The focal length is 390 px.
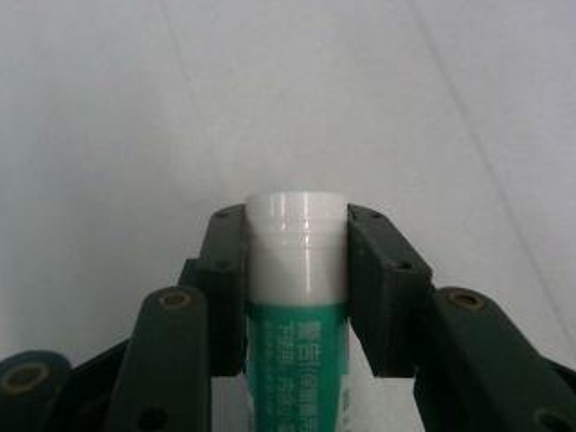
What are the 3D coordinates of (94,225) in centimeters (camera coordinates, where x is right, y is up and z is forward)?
(-6.7, -0.3, 13.2)

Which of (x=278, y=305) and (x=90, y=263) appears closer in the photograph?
(x=278, y=305)

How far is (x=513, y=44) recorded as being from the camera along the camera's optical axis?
15.6 cm

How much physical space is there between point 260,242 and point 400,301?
0.111 feet

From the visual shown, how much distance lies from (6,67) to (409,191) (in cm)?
15.7

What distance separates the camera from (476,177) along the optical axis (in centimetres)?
14.5

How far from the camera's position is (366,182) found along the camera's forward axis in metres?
0.141

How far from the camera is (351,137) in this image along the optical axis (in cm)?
14.4

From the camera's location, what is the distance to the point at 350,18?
0.502 feet

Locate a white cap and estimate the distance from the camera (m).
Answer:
[297,270], 0.087 m

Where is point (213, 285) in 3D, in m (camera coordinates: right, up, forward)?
(-0.014, -0.013, 0.071)

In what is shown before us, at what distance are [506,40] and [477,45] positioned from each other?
0.46 inches

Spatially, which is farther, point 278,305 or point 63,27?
point 63,27

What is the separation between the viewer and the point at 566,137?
0.150m

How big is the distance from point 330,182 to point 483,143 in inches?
2.30

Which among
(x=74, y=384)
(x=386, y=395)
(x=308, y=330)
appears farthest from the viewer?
(x=386, y=395)

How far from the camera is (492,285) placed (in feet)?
0.452

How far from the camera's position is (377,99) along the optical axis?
147 mm
